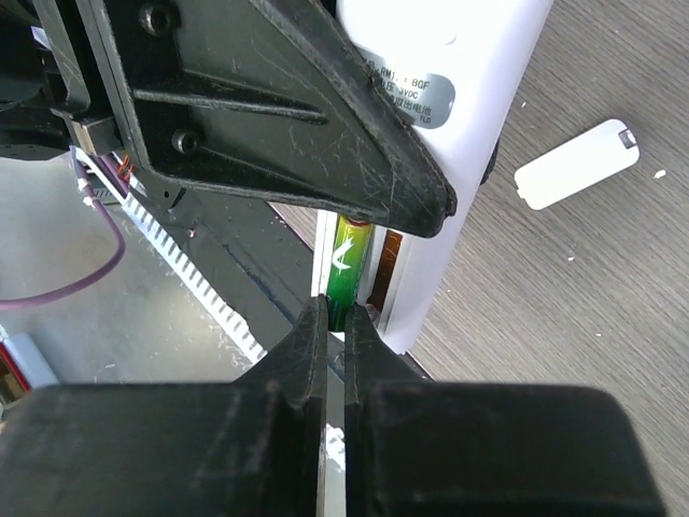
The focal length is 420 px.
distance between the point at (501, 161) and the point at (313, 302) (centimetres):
17.3
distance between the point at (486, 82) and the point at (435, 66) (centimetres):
1.1
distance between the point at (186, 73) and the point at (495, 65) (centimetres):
7.5
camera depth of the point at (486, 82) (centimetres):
8.5
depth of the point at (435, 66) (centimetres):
8.4
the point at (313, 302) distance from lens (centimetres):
13.6
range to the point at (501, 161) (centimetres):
25.3
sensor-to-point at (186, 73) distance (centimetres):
10.7
